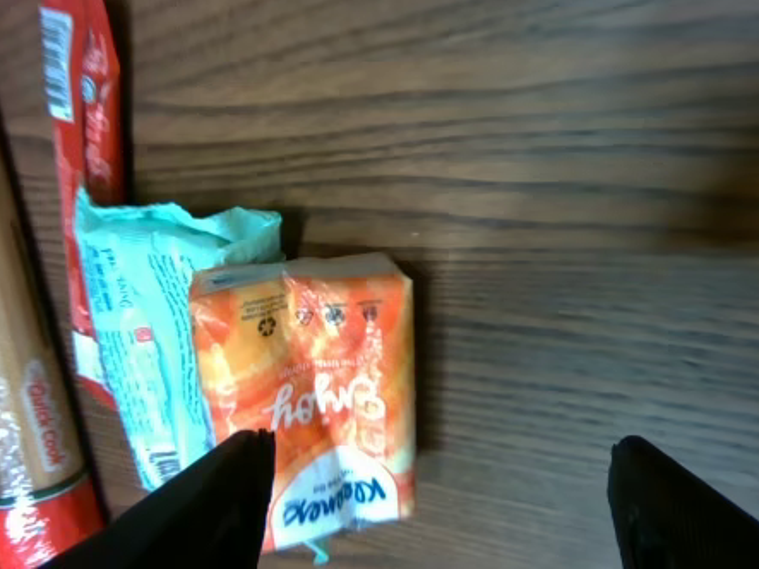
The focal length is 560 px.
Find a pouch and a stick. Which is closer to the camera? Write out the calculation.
Pouch: at (314, 388), depth ≈ 14.2 cm
Stick: at (84, 107), depth ≈ 17.5 cm
Comparison: 14.2 < 17.5
Closer: pouch
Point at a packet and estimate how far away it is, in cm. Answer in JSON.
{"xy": [148, 347], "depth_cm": 17.6}
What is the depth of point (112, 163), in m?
0.18
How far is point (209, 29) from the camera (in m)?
0.16
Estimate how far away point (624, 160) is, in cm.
12.6
